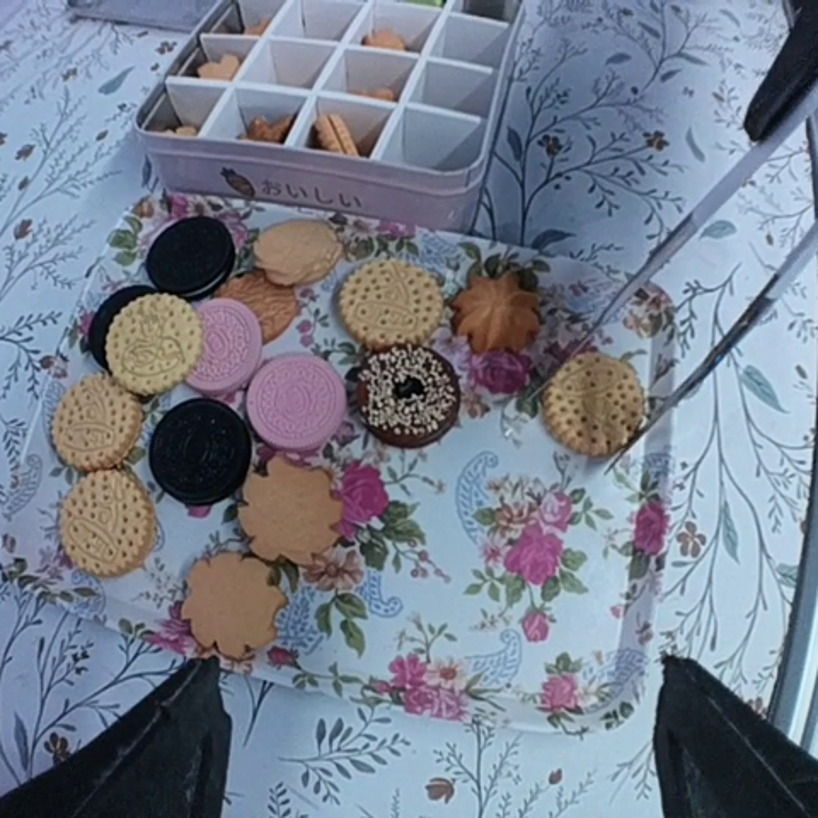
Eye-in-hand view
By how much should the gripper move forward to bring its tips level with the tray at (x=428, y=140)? 9.4 in
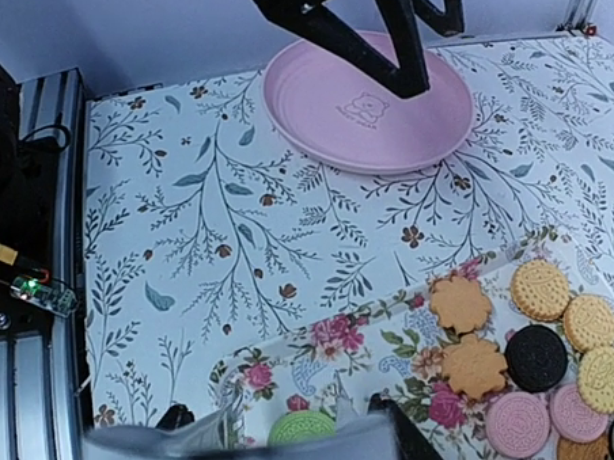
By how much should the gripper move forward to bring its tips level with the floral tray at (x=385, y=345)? 5.9 in
